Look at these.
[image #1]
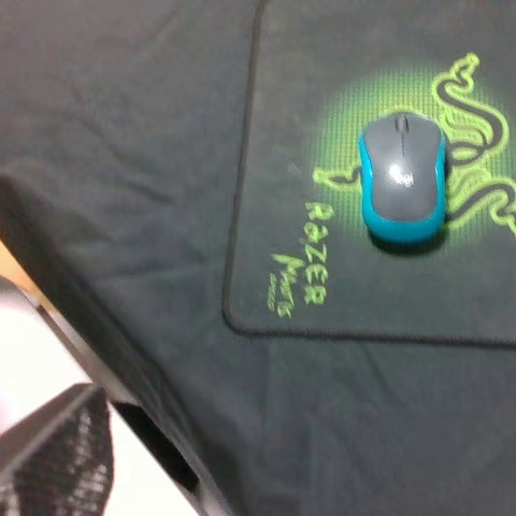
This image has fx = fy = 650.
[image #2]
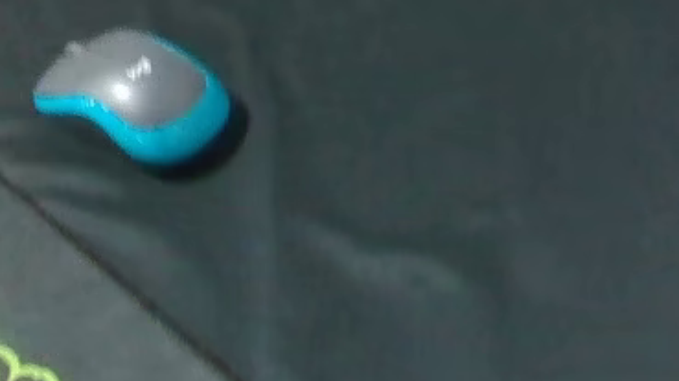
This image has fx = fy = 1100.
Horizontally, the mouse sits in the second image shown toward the left.
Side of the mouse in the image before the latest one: right.
